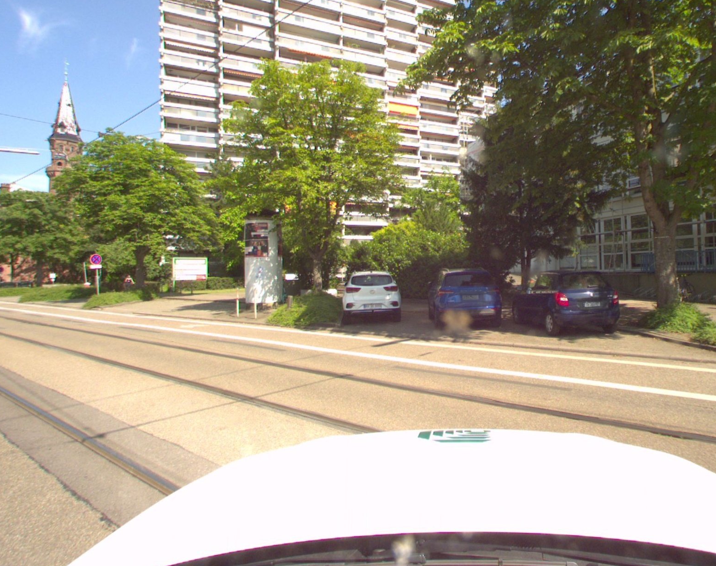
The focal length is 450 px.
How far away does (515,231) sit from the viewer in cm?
1625

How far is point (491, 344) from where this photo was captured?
923cm

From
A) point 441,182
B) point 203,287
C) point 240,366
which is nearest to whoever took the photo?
point 240,366

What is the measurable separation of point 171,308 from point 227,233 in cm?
1841

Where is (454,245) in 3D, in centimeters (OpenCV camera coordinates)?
(500, -185, 2216)

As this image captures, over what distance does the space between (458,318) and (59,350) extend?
342 inches

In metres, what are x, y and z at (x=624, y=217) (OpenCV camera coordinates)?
(13.58, -3.26, 20.45)

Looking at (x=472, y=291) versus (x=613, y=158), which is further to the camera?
(x=613, y=158)

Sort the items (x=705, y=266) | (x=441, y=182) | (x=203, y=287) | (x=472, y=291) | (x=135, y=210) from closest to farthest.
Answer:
(x=472, y=291), (x=705, y=266), (x=135, y=210), (x=203, y=287), (x=441, y=182)

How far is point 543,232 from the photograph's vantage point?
18004mm

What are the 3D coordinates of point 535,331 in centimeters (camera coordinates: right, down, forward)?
(433, 118, 1030)

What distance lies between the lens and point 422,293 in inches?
794

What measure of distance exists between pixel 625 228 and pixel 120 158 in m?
30.9

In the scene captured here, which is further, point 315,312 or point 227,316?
point 227,316

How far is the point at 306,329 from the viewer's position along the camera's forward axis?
13.5 metres

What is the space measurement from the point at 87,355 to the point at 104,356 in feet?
1.92

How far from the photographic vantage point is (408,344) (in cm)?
947

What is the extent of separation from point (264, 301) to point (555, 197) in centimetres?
1094

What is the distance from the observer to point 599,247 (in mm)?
22311

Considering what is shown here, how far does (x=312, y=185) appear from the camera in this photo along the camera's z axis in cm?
1794

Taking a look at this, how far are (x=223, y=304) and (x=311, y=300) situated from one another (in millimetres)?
10209

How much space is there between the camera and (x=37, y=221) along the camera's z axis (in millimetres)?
50397

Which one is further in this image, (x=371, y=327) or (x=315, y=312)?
(x=315, y=312)
